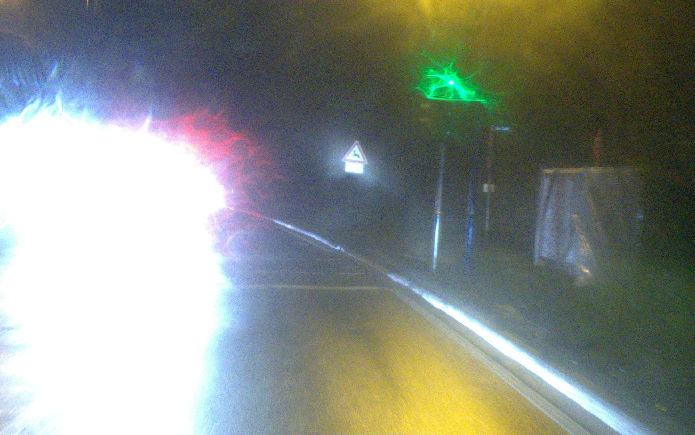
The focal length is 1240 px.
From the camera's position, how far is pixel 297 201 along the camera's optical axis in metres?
40.9

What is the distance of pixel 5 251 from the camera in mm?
26497

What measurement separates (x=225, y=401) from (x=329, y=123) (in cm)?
3234

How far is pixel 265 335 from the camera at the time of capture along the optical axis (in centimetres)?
1266

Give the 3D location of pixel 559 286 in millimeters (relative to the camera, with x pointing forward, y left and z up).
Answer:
(15347, -2649, -897)

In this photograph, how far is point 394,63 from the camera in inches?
1600

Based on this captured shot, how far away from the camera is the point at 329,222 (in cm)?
4096

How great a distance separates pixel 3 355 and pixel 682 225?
6.18 meters

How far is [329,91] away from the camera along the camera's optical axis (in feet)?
134

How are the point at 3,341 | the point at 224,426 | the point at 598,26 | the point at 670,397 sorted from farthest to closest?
the point at 598,26
the point at 3,341
the point at 670,397
the point at 224,426

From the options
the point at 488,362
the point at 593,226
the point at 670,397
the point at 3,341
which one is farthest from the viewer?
the point at 593,226

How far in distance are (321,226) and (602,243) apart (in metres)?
25.9

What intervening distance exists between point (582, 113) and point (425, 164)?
9.84 metres

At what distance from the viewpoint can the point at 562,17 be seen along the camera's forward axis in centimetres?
3688

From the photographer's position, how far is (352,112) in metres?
40.9

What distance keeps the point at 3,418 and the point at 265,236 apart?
3271 centimetres

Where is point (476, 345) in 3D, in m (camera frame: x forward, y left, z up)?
(12.31, -1.30, -1.30)

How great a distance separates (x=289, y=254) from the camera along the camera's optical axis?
40950mm

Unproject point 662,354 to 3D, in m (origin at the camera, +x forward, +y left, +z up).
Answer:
(10.64, -2.72, -1.20)

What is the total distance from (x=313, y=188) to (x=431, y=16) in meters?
6.79

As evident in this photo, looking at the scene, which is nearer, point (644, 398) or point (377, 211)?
point (644, 398)

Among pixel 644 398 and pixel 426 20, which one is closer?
pixel 644 398

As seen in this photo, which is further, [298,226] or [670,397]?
[298,226]
